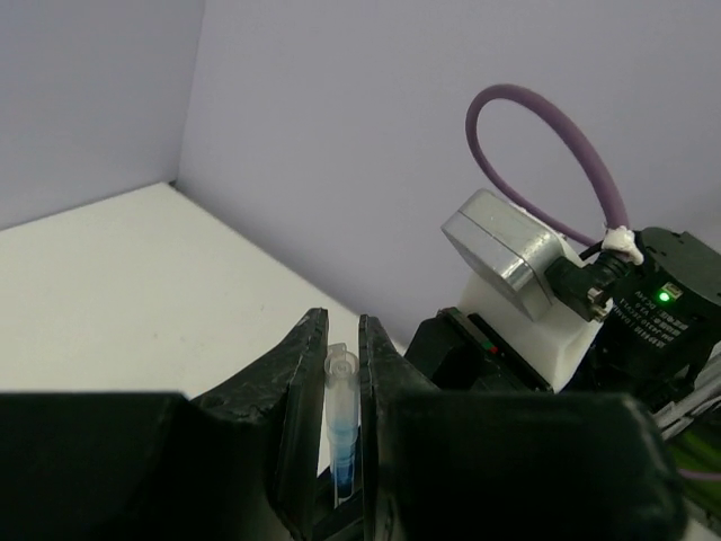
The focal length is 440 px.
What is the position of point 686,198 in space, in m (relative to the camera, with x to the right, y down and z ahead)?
(0.419, -0.097, 0.562)

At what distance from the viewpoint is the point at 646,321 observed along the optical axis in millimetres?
195

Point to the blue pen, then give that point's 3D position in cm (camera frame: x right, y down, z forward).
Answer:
(341, 434), at (-0.6, 5.6, 15.3)

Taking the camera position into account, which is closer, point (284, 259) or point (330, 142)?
point (330, 142)

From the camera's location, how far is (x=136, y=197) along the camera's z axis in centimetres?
83.7

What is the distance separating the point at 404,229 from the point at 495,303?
0.577 m

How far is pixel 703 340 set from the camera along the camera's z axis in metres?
0.190

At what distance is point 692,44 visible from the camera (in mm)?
499

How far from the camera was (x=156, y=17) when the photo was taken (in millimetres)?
683

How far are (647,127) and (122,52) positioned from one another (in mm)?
751

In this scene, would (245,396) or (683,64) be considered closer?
(245,396)

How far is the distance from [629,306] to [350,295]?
0.686 m

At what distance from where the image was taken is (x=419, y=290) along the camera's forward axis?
797 mm

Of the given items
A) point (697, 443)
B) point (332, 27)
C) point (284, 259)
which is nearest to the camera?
point (332, 27)

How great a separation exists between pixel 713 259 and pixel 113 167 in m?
0.863

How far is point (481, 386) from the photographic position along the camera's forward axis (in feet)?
0.561

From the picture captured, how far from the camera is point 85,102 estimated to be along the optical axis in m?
0.665

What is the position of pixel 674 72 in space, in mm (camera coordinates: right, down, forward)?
(370, -238, 516)

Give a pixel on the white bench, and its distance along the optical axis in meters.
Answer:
[113, 282], 0.666 meters
